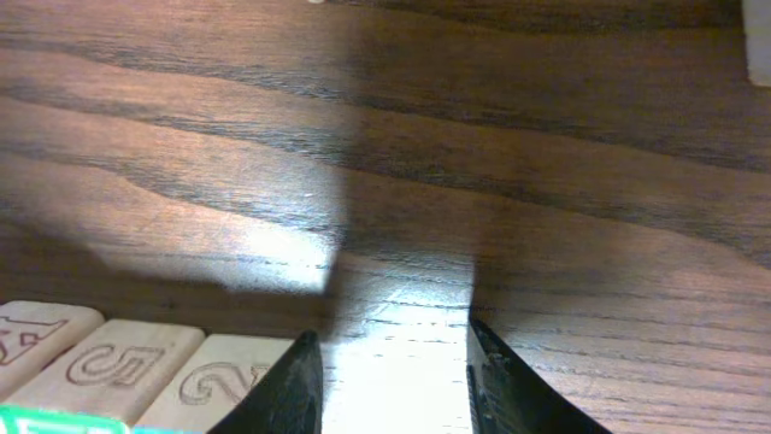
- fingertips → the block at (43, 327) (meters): 0.088
